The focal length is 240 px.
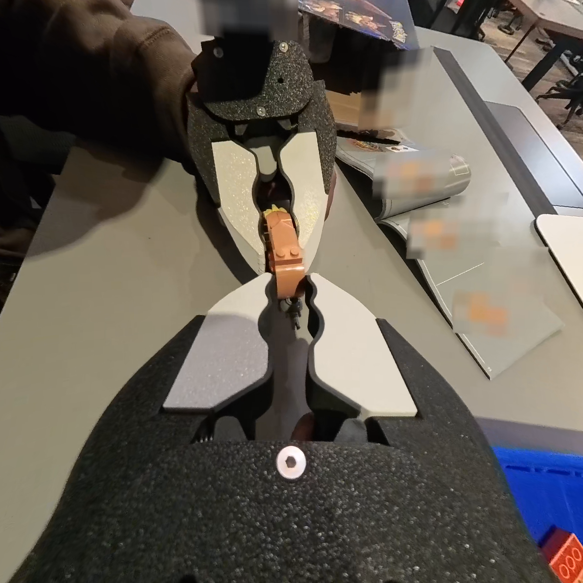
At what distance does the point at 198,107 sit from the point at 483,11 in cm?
252.2

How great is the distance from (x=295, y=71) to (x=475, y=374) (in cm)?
27.9

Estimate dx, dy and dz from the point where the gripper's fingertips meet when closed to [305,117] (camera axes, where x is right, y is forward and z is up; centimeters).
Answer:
(1.0, 1.5, 10.5)

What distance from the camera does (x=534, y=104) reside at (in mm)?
498

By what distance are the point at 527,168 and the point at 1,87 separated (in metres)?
0.669

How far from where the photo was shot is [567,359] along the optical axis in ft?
0.816

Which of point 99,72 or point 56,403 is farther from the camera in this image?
point 99,72

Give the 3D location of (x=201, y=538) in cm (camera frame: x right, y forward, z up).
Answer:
(-1.5, 4.0, -4.1)

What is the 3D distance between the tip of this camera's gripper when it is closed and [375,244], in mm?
158

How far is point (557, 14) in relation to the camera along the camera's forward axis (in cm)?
149.9

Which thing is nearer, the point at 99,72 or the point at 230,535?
the point at 230,535

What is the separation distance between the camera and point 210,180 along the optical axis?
15.6 centimetres

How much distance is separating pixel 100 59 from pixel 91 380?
0.258m

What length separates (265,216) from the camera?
0.163m

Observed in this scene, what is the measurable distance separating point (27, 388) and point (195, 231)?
162 millimetres

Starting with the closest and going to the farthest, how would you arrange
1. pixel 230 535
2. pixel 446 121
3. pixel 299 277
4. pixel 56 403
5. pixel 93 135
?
pixel 230 535 → pixel 299 277 → pixel 56 403 → pixel 93 135 → pixel 446 121

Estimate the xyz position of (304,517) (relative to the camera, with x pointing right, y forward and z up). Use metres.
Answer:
(0.002, 0.043, -0.040)

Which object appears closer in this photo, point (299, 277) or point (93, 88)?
point (299, 277)

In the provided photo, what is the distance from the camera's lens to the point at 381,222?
27.0cm

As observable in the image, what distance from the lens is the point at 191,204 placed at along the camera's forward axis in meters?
0.244

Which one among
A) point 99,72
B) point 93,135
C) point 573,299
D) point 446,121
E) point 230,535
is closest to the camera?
point 230,535

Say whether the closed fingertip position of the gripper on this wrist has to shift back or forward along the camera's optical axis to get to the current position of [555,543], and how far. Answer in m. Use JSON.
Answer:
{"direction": "forward", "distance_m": 0.025}

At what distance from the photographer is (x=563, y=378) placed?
0.783 feet

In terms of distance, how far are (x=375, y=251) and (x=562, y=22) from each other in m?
2.445

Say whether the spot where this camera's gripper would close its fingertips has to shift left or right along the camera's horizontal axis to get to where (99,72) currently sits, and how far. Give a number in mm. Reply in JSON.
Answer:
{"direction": "left", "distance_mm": 164}

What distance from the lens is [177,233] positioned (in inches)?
8.95

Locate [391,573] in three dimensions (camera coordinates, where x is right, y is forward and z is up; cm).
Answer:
(1.5, 3.8, -4.4)
